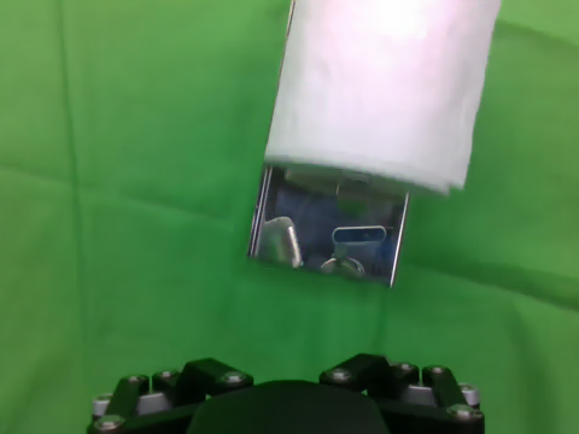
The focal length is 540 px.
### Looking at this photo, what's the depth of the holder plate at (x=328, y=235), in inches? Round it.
14in, roughly.

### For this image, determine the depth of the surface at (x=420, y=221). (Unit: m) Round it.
Roughly 0.36m from the viewpoint.

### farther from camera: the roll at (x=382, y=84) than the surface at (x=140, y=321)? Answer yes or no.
No.

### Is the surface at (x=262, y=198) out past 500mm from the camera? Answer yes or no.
No.

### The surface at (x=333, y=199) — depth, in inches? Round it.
Looks like 14in.

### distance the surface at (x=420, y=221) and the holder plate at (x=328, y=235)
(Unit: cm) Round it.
Close to 6cm.

